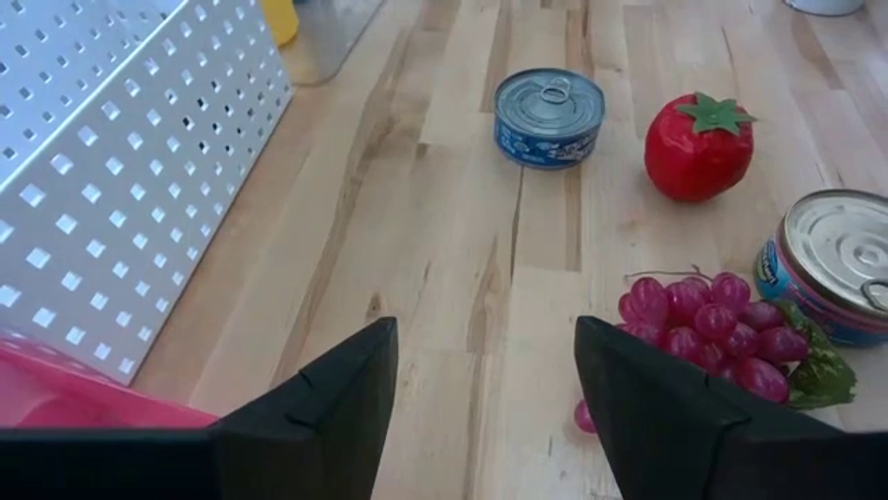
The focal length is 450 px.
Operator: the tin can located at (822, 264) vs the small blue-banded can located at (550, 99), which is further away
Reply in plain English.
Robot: I'd go with the small blue-banded can.
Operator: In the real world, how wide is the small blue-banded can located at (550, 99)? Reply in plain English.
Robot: Something like 0.077 metres.
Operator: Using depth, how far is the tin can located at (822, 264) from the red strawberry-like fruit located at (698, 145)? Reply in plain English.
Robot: About 0.094 metres.
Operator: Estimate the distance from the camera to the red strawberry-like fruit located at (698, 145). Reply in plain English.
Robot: The depth is 0.278 metres.
